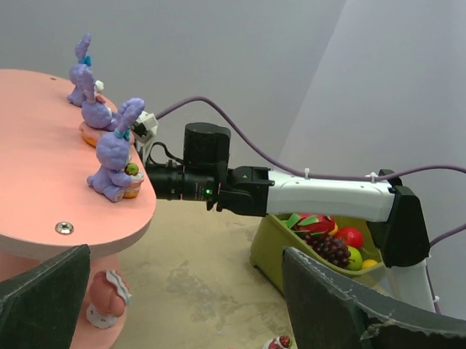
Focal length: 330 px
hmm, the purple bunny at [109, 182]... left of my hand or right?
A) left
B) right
A
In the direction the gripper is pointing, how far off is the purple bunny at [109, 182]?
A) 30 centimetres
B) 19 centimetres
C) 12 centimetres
C
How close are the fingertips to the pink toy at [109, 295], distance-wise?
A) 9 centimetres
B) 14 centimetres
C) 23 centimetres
C
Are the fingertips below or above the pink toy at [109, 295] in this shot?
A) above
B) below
A
